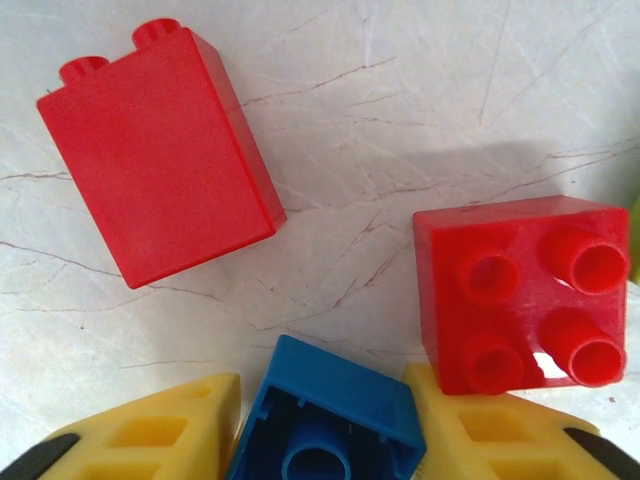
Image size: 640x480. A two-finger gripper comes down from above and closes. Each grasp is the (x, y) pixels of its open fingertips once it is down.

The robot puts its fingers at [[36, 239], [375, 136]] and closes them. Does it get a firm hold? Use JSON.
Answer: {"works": true}

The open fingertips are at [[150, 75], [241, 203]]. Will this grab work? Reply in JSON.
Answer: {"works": false, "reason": "too_narrow"}

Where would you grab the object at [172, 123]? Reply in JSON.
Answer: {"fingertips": [[68, 204], [299, 100]]}

